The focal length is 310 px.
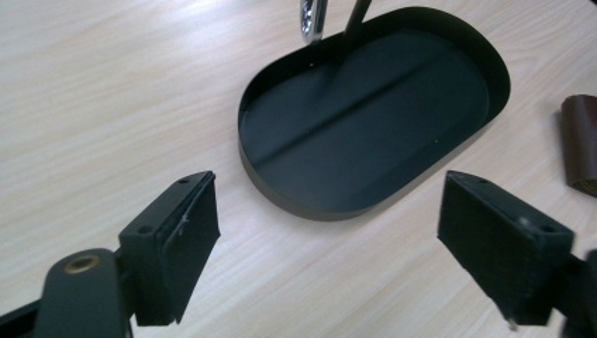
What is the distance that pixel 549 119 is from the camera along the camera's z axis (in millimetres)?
338

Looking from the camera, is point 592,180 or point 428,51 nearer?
point 592,180

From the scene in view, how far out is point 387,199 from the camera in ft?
0.875

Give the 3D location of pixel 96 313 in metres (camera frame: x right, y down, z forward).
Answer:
(-0.033, 0.024, 0.050)

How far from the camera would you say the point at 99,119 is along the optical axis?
25.7 centimetres

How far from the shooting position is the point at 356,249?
244mm

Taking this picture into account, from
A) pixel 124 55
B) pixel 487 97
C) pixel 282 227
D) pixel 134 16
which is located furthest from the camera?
pixel 487 97

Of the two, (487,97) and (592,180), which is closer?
(592,180)

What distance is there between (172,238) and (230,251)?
0.554 ft

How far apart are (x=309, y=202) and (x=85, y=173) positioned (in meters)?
0.177

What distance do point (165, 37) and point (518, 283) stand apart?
335 mm

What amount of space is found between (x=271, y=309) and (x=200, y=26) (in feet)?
0.913

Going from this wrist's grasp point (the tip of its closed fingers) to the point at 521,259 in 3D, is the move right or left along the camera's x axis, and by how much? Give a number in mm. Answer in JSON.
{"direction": "right", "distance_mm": 39}

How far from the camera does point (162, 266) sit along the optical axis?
65 millimetres

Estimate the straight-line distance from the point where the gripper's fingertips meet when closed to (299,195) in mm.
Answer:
141

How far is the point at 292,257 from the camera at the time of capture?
0.235m

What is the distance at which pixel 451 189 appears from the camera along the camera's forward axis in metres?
0.091

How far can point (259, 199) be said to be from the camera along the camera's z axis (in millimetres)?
249

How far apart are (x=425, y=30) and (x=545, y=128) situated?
0.171 metres

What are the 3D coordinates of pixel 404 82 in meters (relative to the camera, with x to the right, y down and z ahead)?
(0.112, -0.091, 0.321)

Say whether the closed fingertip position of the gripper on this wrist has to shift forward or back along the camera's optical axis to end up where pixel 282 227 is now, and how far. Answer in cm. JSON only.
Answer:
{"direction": "forward", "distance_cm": 12.9}

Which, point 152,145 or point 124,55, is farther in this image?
point 124,55

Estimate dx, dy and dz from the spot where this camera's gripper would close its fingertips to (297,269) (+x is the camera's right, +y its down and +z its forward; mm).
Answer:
(-10, 69, 118)

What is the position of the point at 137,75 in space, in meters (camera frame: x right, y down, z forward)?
(-0.149, -0.086, 0.280)

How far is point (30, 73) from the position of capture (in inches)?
10.36

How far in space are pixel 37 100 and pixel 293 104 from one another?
217 mm

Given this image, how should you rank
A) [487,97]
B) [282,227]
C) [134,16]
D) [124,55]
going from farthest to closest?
1. [487,97]
2. [134,16]
3. [124,55]
4. [282,227]
